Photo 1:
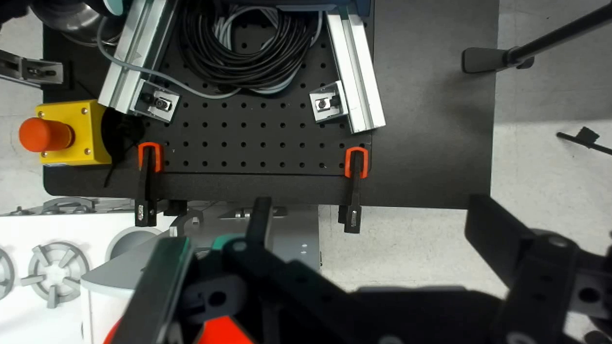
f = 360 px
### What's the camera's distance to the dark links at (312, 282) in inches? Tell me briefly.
3.5 inches.

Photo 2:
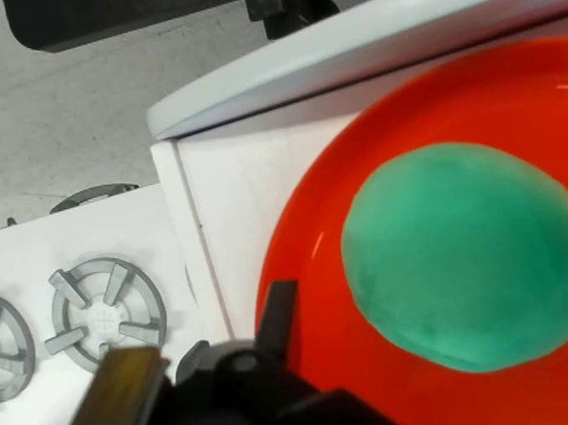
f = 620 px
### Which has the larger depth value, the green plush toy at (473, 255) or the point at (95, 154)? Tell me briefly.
The point at (95, 154) is farther.

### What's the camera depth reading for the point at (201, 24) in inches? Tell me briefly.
I'd estimate 43.4 inches.

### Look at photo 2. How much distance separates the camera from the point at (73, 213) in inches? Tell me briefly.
Somewhere near 27.2 inches.

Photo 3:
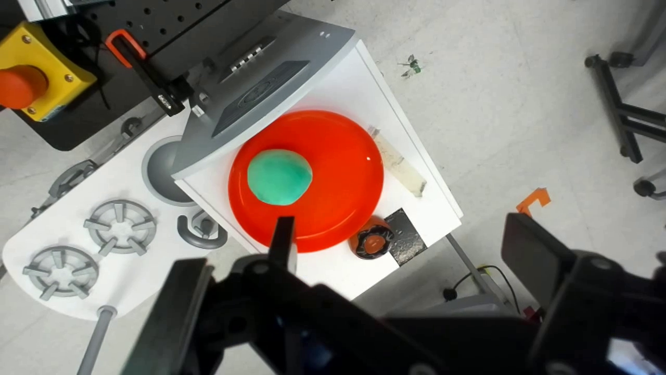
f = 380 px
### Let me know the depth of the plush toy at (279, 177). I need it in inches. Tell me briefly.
15.4 inches from the camera.

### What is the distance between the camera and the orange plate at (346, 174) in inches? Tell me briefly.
About 18.3 inches.

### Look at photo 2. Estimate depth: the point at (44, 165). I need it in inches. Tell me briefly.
Depth: 48.6 inches.

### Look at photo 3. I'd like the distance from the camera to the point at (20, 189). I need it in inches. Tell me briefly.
Estimated at 46.1 inches.

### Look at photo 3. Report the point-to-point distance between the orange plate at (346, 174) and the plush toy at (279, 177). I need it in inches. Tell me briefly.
That's roughly 4.1 inches.

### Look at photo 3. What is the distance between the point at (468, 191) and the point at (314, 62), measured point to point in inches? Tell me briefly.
It's about 50.8 inches.

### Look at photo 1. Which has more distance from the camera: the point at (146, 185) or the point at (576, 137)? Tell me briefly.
My answer is the point at (576, 137).

